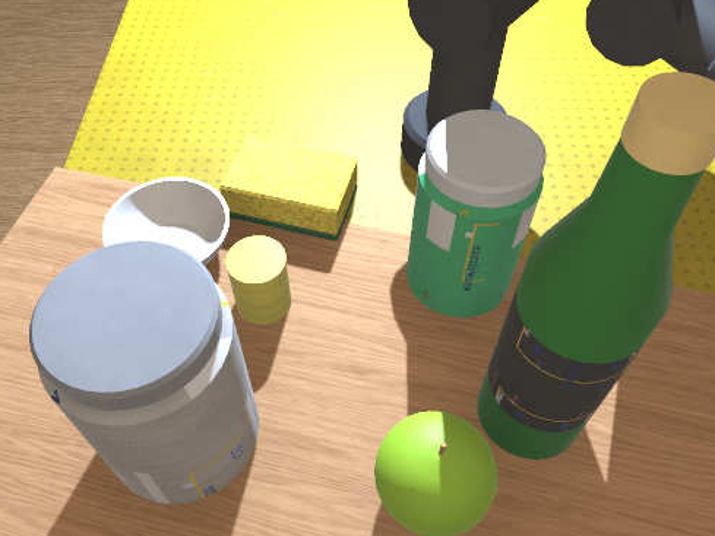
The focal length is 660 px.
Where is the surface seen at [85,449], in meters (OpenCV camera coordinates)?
(-0.158, 0.105, 0.379)

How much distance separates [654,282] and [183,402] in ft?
0.64

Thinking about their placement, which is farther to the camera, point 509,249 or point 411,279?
point 411,279

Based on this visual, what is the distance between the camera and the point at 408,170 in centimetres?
51.5

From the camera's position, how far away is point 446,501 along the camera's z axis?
1.031 ft

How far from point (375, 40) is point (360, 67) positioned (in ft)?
0.14

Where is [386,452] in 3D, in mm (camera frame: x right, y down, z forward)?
(15, 93, 333)

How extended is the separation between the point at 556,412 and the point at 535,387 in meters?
0.02

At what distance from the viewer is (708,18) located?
412 mm

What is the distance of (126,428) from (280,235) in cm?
22.5

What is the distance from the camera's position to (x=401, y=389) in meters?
0.40

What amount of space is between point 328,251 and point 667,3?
0.27 m

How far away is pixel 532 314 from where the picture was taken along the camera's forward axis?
28.7 cm

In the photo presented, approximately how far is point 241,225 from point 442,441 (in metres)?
0.23

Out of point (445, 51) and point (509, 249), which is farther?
point (445, 51)

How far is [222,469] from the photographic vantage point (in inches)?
13.61

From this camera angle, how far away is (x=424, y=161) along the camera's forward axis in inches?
14.41

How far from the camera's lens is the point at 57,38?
1.61 m

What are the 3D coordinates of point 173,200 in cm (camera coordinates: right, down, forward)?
(-13.3, -4.8, 47.4)

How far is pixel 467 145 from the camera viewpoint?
0.36 meters
